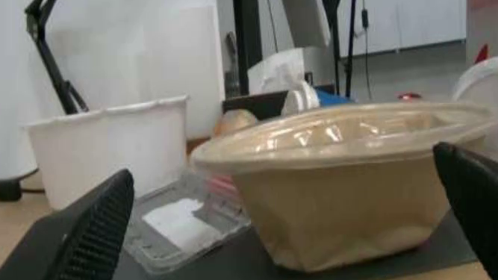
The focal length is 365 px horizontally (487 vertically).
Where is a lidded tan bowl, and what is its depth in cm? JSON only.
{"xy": [341, 184], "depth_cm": 19.6}
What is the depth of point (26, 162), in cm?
80.2
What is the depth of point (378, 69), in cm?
301.8
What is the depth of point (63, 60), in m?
0.79
